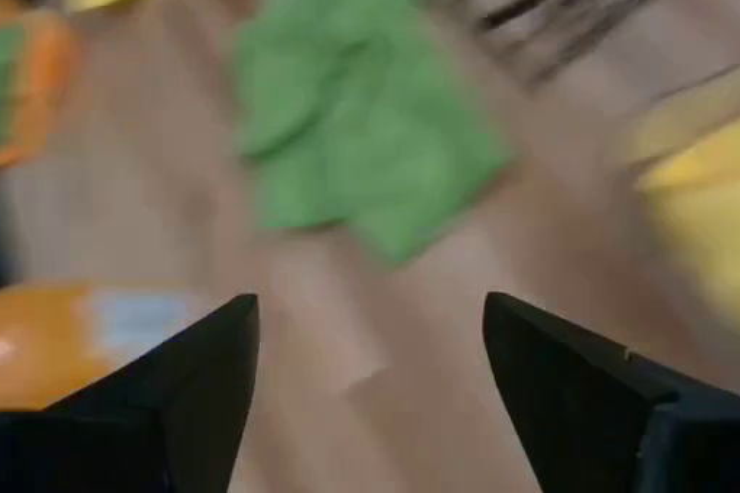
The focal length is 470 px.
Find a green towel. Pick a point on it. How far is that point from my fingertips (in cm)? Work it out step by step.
Where the fingertips would meet: pixel (378, 314), depth ≈ 10.9 cm
Green towel: pixel (369, 144), depth ≈ 34.2 cm
Ahead = object depth − fingertip depth = 34.2 − 10.9 = 23.3 cm
Right of the fingertips ≈ 1.6 cm
Down from the fingertips ≈ -8.4 cm
Total distance = √(ahead² + right² + down²) = √(23.3² + 1.6² + (-8.4)²) = 24.8 cm
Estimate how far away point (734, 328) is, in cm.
23.5
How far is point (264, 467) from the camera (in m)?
0.35
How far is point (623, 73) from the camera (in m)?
0.28
